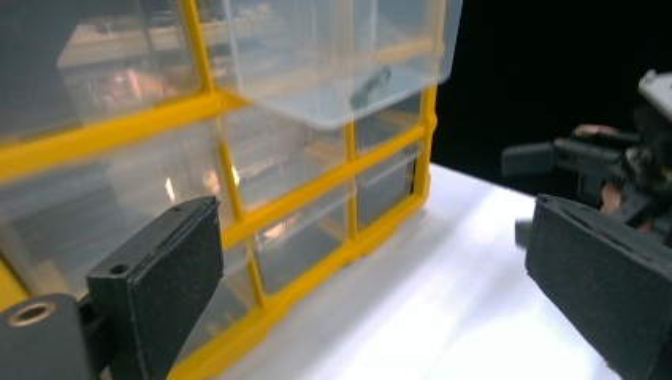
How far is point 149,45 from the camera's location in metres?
0.176

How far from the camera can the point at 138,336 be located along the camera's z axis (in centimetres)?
6.1

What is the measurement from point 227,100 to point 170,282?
161 millimetres

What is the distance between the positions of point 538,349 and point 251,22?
321 millimetres

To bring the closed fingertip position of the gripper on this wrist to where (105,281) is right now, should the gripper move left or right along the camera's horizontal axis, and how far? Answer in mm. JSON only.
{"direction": "left", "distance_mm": 49}

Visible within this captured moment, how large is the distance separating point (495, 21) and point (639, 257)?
43.57 inches

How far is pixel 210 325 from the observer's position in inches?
10.75

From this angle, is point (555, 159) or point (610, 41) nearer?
point (555, 159)

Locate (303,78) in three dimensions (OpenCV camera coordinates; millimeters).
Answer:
(-15, -51, 157)

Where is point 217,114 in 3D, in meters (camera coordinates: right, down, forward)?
(-0.072, -0.045, 0.207)

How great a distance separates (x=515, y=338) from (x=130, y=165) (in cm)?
31.9

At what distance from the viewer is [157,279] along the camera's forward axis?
0.214 feet

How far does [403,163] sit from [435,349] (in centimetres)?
18.7

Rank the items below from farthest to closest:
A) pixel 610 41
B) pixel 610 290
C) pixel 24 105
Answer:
1. pixel 610 41
2. pixel 24 105
3. pixel 610 290

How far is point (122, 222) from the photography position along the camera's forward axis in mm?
195

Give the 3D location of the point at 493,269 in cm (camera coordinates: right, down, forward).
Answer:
(16.6, 8.5, 36.2)

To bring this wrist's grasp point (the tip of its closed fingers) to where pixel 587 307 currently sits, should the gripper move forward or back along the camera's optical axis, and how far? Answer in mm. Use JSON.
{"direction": "back", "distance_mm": 37}

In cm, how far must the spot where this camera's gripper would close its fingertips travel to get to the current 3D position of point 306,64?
7.8

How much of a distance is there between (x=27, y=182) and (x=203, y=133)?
0.083 meters

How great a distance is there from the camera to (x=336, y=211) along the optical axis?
34.2cm

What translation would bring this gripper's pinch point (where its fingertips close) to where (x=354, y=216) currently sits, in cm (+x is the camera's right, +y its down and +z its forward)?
(0.9, 2.0, 24.3)

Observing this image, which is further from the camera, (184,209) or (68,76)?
(68,76)

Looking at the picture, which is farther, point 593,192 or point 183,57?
point 593,192

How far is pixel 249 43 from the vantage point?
0.168 metres

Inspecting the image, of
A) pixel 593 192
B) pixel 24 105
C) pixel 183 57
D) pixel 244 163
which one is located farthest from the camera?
pixel 593 192

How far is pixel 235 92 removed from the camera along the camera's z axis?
0.200 meters

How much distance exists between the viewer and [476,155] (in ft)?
3.763
